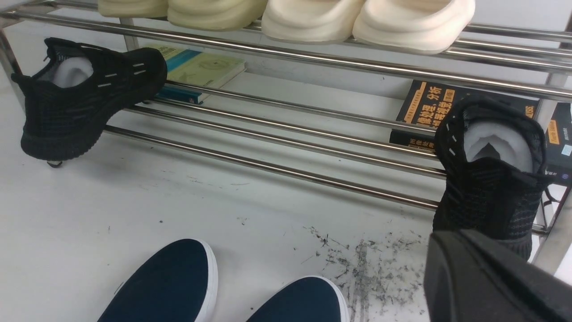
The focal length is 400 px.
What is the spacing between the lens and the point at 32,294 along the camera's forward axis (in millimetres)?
438

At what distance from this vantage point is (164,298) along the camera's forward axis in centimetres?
38.3

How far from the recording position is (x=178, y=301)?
0.380m

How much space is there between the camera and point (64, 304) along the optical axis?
42.9cm

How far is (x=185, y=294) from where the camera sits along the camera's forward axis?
38.8cm
